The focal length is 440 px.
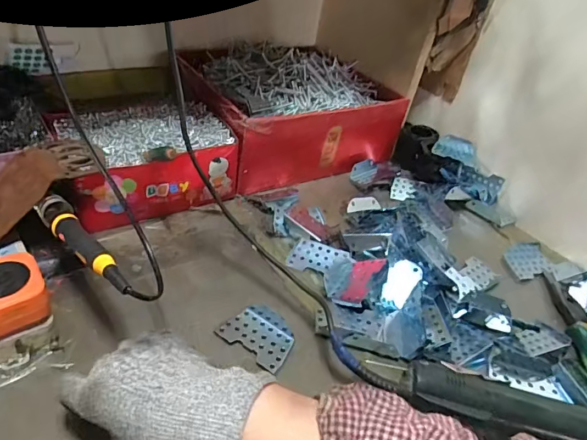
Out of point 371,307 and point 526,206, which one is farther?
point 526,206

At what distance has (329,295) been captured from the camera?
467 mm

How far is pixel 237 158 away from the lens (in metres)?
0.560

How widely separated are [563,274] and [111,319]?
1.751 ft

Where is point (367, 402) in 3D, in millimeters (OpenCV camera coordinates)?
(42, 105, 256)

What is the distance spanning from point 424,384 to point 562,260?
347 millimetres

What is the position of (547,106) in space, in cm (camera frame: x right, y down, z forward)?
(33.0, -14.9, 60.1)

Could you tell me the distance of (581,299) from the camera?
54.0 cm

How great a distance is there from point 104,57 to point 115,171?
0.886 ft

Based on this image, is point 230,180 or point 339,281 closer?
point 339,281

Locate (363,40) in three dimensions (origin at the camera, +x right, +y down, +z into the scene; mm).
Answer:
(115, -299, 742)

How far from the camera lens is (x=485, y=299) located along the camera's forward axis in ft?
1.628

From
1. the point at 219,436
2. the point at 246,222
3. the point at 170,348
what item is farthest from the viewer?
the point at 246,222

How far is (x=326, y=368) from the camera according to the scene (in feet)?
1.344

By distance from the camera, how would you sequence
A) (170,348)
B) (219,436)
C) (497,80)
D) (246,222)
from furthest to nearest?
(497,80)
(246,222)
(170,348)
(219,436)

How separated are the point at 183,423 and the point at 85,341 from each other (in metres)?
0.186

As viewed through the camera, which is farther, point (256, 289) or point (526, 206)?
point (526, 206)

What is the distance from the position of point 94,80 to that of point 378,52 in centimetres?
44.9

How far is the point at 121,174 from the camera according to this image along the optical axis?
47.2 centimetres

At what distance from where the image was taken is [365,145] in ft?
2.331

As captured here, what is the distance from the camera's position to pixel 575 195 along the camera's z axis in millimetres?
614

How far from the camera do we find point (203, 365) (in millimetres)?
283

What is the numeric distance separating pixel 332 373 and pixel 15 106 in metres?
0.501
